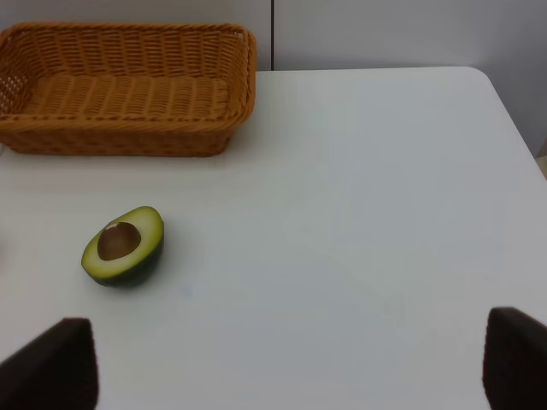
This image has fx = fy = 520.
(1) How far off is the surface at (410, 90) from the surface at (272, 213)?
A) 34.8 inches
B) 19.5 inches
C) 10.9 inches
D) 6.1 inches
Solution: C
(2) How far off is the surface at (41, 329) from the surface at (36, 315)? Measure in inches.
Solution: 0.6 inches.
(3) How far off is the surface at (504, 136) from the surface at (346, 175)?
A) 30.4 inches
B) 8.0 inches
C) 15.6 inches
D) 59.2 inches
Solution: B
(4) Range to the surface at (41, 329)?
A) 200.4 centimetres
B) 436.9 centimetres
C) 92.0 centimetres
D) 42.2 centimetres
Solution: D
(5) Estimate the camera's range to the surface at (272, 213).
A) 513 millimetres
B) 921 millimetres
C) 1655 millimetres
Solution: A
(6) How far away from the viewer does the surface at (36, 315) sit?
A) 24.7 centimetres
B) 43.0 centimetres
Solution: B
